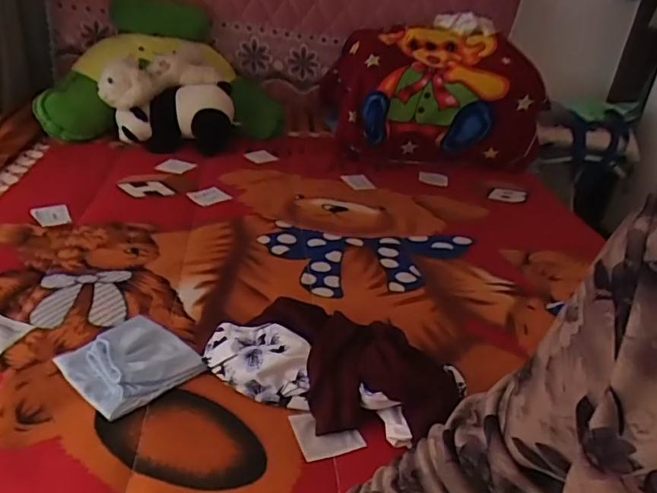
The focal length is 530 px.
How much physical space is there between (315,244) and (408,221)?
257 millimetres

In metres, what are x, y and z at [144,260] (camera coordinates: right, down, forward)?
(-0.332, 0.025, 0.959)

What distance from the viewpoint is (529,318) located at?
928 millimetres

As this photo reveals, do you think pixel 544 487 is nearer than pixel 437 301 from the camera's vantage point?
Yes

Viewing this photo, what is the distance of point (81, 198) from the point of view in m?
1.16

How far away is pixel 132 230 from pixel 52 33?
813 millimetres

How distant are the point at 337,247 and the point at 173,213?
0.38 meters

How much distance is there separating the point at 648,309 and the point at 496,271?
0.88m

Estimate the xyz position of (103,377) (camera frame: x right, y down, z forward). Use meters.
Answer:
(-0.293, 0.171, 0.693)

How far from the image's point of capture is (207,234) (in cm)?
104.9

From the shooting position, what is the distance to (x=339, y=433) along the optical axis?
675mm

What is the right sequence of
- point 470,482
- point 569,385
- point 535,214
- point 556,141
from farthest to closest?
1. point 556,141
2. point 535,214
3. point 470,482
4. point 569,385

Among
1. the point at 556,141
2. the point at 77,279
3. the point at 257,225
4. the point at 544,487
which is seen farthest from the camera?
the point at 556,141

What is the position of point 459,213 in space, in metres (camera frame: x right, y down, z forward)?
(0.320, -0.081, 1.299)

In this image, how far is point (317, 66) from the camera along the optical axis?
1708mm

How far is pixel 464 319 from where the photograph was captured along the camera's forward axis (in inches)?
35.99

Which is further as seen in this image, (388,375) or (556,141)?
(556,141)

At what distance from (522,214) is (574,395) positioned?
1.14 meters

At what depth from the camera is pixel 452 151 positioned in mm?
1508

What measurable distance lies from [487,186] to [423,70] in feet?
1.17

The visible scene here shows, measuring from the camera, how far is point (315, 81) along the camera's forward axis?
171.3 centimetres

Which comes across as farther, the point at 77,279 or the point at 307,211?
the point at 307,211

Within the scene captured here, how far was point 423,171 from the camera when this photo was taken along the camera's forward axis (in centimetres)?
149.1
